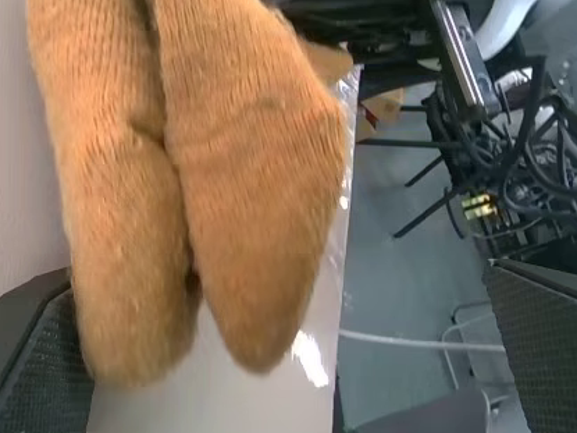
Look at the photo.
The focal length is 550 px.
<question>How distant is the spot at pixel (x=59, y=11) from the spot at pixel (x=114, y=244) (mm)? Reply in plain English.</question>
<answer>About 41 mm, straight-line.</answer>
<question>Looking at this photo, what's the depth of the spot at pixel (x=323, y=408) (mm)? Reply in plain English.</question>
<answer>162 mm or so.</answer>
<question>Who's farther from the camera here, the spot at pixel (x=203, y=390) or the spot at pixel (x=77, y=274)? Reply in plain English.</question>
<answer>The spot at pixel (x=203, y=390), by depth.</answer>
<question>How far is the spot at pixel (x=520, y=351) from me, looking through this camera (mm)? Reply in plain English.</question>
<answer>I'd estimate 92 mm.</answer>
<question>What's the depth to the spot at pixel (x=338, y=56) (mm)? Reply in plain English.</question>
<answer>Roughly 183 mm.</answer>
<question>What is the distance between the camera and the spot at pixel (x=59, y=11) (mm)? Reply in plain English.</question>
<answer>87 mm.</answer>
